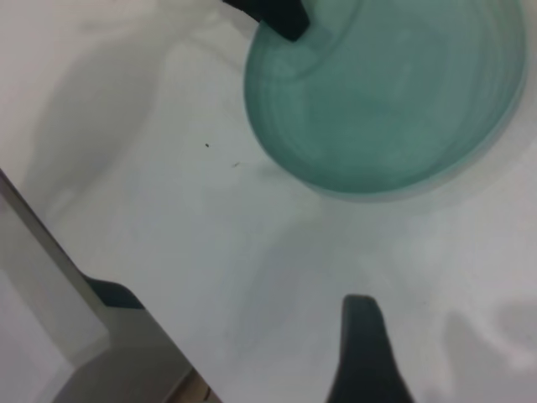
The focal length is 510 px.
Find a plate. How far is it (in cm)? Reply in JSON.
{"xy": [386, 93], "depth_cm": 36.4}
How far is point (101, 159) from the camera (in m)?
0.47
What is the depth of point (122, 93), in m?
0.47
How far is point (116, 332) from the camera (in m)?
0.89
